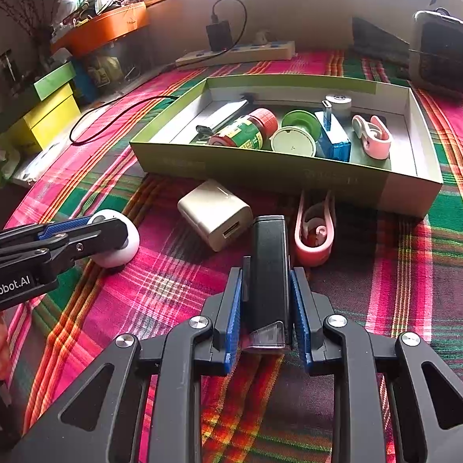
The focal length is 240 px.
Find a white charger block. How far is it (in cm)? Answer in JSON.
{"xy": [214, 213], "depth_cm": 14.3}
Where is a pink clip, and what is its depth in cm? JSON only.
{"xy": [313, 233], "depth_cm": 13.6}
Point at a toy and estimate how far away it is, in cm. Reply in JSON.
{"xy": [123, 253], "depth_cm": 14.4}
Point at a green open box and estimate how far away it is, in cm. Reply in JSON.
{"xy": [266, 170], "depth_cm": 15.8}
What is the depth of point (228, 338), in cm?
7.3
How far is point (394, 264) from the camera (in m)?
0.127
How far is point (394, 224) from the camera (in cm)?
14.4
